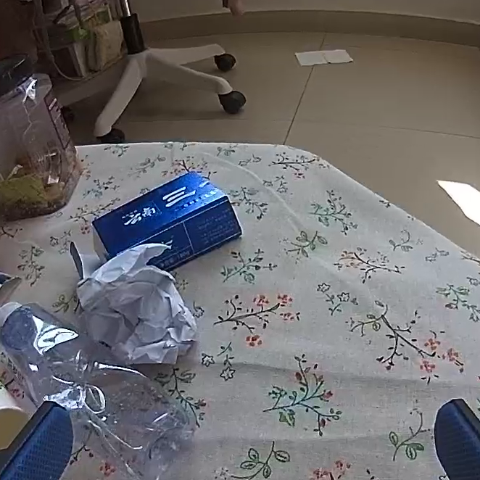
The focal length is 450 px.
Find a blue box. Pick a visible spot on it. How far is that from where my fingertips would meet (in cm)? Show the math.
Where the fingertips would meet: pixel (259, 406), depth ≈ 12.9 cm
Blue box: pixel (189, 215), depth ≈ 34.0 cm
Ahead = object depth - fingertip depth = 34.0 - 12.9 = 21.1 cm
Right of the fingertips ≈ -5.2 cm
Down from the fingertips ≈ -8.8 cm
Distance = √(ahead² + right² + down²) = √(21.1² + (-5.2)² + (-8.8)²) = 23.4 cm
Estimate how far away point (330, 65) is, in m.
1.230
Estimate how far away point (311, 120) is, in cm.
100.5
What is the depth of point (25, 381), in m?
0.250
